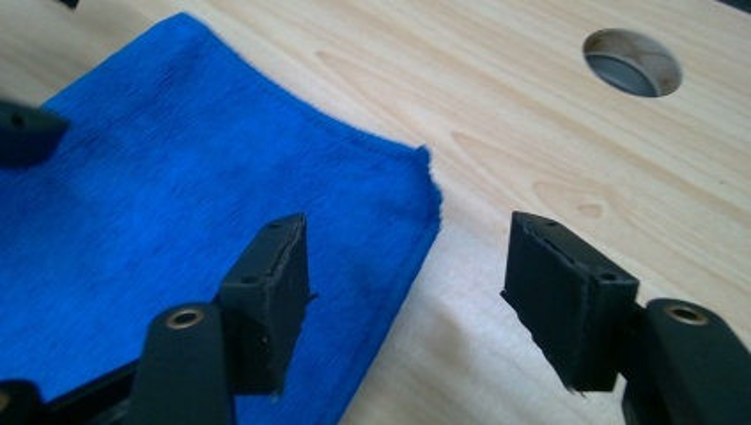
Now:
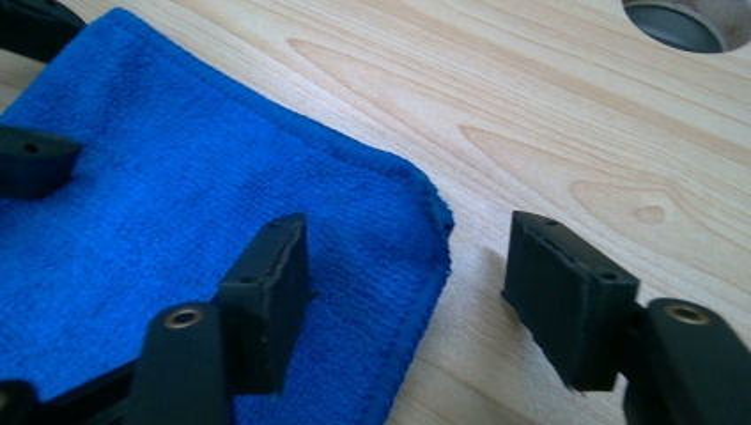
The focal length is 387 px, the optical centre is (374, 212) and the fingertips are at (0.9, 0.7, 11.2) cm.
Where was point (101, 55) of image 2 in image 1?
[166, 42]
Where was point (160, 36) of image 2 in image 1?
[215, 38]
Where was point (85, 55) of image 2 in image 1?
[153, 41]
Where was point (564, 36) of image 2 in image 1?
[536, 72]
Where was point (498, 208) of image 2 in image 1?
[478, 196]
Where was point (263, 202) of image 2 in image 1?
[290, 180]
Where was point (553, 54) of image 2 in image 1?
[527, 85]
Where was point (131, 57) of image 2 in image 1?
[191, 48]
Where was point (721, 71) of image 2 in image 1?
[652, 111]
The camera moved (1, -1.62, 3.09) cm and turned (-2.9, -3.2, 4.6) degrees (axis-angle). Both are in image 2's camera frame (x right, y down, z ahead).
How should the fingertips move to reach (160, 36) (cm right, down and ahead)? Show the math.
In image 1: (215, 38)
Lens distortion: small
Corrected for the turn = (215, 38) rotated by (2.9, 3.2, -4.6) degrees = (222, 31)
Disparity in x = 222 - 160 = 62 px
Pixels from centre = 222 - 374 = -152 px
Depth = (focal length * move right - pixels from centre * move ahead) / disparity = (387 * 1 - (-152) * 3.09) / 62 = (387 - (-469.68)) / 62 = 856.68 / 62 = 13.8 cm
Right of the camera = (x - centre x) * depth / focal length = (160 - 374) * 13.8 / 387 = -7.6 cm
Down from the camera = (y - centre y) * depth / focal length = (36 - 212) * 13.8 / 387 = -6.3 cm
Offset = (right, down, depth) - fingertips = (-7.6, -6.3, 13.8) - (0.9, 0.7, 11.2) = (-8.5, -7.0, 2.6) cm
If I closed now, would that point be between the fingertips? no
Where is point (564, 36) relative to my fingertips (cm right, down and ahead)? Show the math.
In image 1: (536, 72)
Lens distortion: small, but the point shifts too little to triangulate reliably
Depth by eye ≈ 14.8 cm
Right of the camera = (x - centre x) * depth / focal length = (564 - 374) * 14.8 / 387 = 7.3 cm
Down from the camera = (y - centre y) * depth / focal length = (36 - 212) * 14.8 / 387 = -6.7 cm
Offset = (right, down, depth) - fingertips = (7.3, -6.7, 14.8) - (0.9, 0.7, 11.2) = (6.4, -7.4, 3.6) cm
If I closed now, would that point be between the fingertips? no
